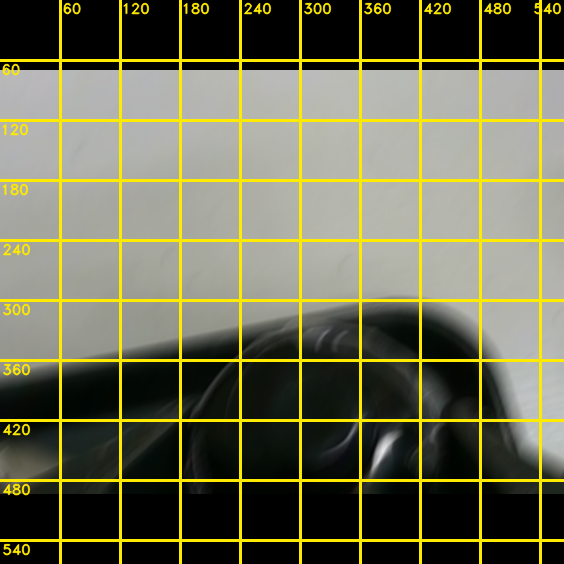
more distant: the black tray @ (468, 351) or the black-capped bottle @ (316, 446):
the black tray
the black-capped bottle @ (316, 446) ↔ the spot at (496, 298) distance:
17 cm
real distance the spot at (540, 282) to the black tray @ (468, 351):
6 cm
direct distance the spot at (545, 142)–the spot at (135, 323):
20 cm
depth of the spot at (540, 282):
26 cm
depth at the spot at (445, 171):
28 cm
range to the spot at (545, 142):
29 cm
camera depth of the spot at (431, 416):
13 cm
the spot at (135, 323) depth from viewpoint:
26 cm
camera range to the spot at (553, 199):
27 cm
